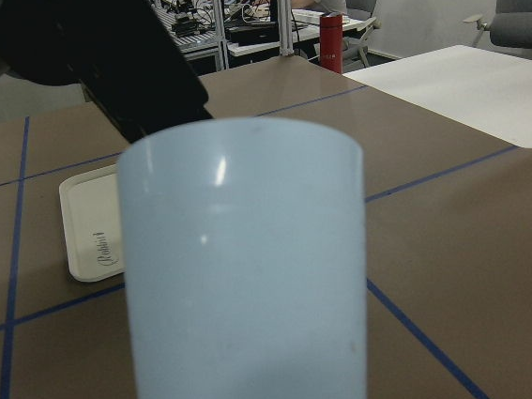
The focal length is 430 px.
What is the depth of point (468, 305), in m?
0.452
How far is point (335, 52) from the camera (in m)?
1.265
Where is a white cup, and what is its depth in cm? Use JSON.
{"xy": [243, 209], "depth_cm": 12.9}
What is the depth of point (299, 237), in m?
0.131
